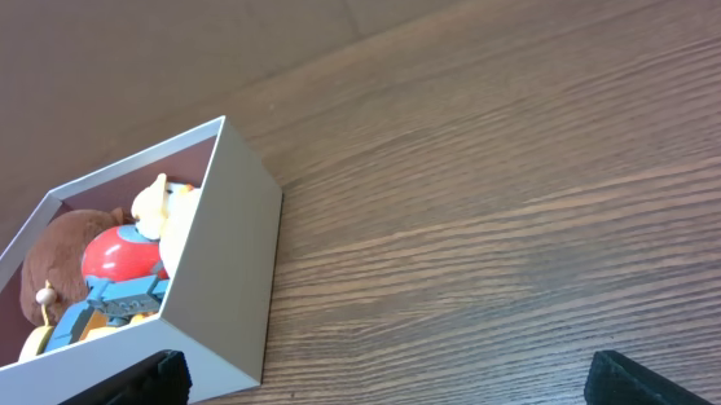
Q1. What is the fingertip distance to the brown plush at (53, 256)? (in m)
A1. Approx. 0.331m

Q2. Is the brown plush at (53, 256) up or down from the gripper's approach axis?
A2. Down

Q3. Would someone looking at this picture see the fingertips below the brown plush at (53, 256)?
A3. Yes

